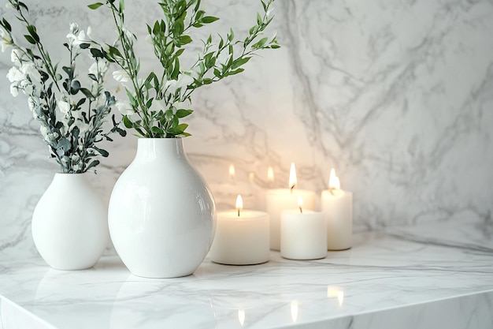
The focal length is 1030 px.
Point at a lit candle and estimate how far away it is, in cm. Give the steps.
Position in the image: (284, 203)
Edges: (270, 248), (294, 163)
Span in the image = √((294 - 270)² + (248 - 163)²) = 88 px
Physical span ≈ 15.0 cm
Distance = focal length × physical span / span in the image = 1030 × 15.0 / 88 = 175.6 cm
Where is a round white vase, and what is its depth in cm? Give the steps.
Position in the image: (161, 212)
Edges: (158, 138), (163, 277)
Span in the image = √((163 - 158)² + (277 - 138)²) = 139 px
Physical span ≈ 20.4 cm
Distance = focal length × physical span / span in the image = 1030 × 20.4 / 139 = 151.2 cm
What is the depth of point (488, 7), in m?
2.097
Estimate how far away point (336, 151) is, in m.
1.926
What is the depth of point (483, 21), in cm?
209.0
